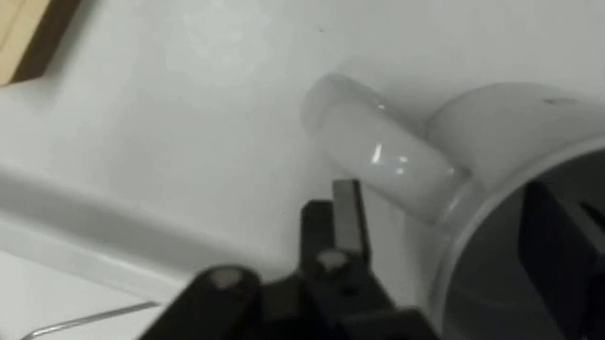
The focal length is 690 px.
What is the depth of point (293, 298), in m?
0.124
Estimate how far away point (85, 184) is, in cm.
24.0
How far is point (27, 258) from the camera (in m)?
0.223
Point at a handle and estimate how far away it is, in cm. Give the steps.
Location: (354, 125)
Edge pixels: (357, 177), (402, 124)
Apparent size = sqrt((402 - 357)^2 + (177 - 124)^2) = 70 px
Actual size: about 1.6 cm
Depth = focal length * actual size / apparent size = 690 * 1.6 / 70 = 15.8 cm
